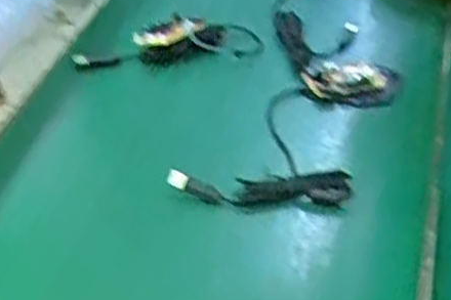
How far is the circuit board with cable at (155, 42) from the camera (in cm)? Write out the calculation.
Edge pixels: (70, 57), (255, 33)
Actual span ≈ 21.4 cm
Span in pixels = √((255 − 70)² + (57 − 33)²) = 187 px
Focal length ≈ 770 px
Distance from the camera = focal length × actual span ÷ span in pixels = 770 × 21.4 ÷ 187 = 88.1 cm
